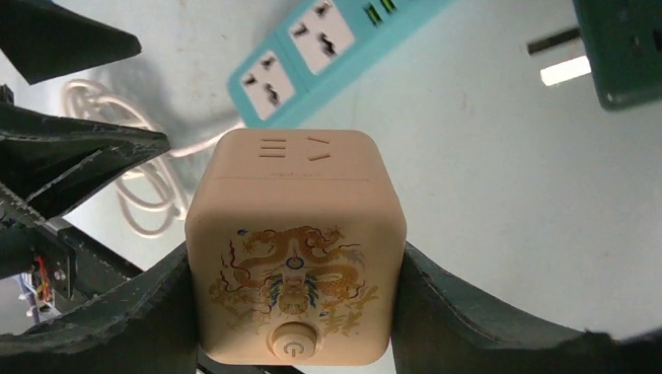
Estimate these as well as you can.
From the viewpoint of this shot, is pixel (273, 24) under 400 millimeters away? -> Yes
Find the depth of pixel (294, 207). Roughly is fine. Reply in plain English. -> Pixel (294, 207) lies at roughly 105 millimeters from the camera.
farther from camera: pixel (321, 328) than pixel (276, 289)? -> No
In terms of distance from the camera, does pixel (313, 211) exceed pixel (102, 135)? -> No
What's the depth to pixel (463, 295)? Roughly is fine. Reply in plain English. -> The photo places pixel (463, 295) at a depth of 93 millimeters.
